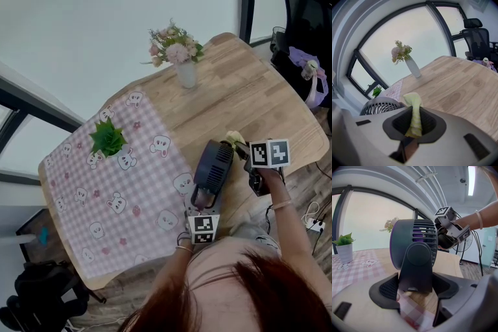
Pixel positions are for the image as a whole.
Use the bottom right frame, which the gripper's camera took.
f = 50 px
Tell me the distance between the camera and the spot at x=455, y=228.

12.1 cm

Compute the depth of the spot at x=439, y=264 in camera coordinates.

25.2 cm

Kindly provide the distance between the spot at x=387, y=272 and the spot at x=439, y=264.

26.1 cm

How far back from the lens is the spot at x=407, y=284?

9.5 cm

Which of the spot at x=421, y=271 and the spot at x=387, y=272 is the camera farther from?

the spot at x=387, y=272

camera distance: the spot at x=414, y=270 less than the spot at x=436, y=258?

yes

